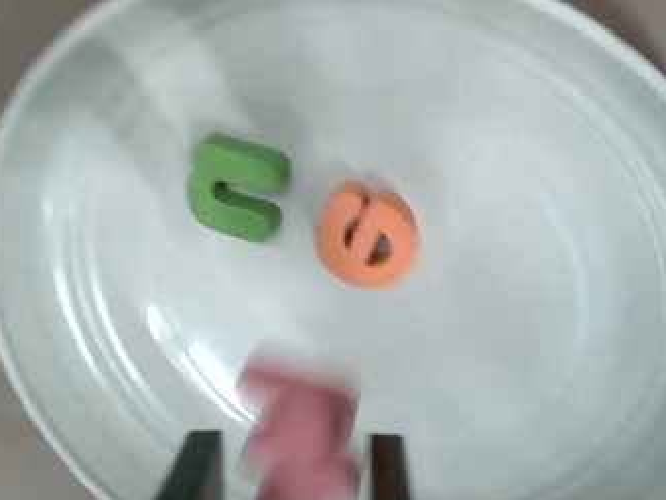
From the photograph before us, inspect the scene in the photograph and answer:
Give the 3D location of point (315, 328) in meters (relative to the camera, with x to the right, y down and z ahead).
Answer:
(-0.005, 0.021, 0.215)

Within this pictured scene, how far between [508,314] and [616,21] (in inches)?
2.99

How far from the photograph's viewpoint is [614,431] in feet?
0.673

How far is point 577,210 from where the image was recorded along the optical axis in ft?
0.600

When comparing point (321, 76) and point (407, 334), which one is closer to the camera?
point (321, 76)

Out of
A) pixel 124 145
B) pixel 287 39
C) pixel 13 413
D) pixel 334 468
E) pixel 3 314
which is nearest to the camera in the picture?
pixel 334 468

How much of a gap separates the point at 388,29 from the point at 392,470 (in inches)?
3.58

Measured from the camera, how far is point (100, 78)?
0.600 feet

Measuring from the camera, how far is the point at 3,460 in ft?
0.922

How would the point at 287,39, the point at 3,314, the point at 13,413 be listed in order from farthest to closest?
1. the point at 13,413
2. the point at 3,314
3. the point at 287,39

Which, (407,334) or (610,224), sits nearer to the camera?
(610,224)

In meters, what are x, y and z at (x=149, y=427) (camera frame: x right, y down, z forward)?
(-0.055, 0.053, 0.240)

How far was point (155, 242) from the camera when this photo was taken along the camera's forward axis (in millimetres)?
212

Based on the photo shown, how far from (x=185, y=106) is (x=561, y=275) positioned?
10.0cm

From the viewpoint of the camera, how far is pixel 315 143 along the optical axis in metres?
0.190

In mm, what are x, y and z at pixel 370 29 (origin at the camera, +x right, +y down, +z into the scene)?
(8, -48, 169)

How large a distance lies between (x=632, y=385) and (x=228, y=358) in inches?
4.27

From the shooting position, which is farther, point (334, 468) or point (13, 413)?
point (13, 413)

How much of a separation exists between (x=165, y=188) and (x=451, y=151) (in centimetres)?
7.4

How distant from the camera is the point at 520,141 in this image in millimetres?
178

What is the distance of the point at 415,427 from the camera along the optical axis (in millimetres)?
223

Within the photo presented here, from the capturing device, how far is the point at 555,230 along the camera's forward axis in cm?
18.7

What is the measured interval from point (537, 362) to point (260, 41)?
0.107 meters
